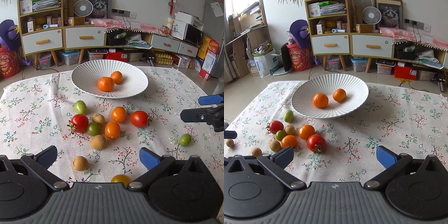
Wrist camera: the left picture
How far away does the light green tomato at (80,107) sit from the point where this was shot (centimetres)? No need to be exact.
27cm
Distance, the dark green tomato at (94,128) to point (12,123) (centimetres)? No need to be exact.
20cm
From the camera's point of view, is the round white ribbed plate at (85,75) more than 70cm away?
no
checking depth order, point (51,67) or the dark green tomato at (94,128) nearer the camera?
the dark green tomato at (94,128)
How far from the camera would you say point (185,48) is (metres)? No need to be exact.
1.39m
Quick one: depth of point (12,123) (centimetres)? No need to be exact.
23cm
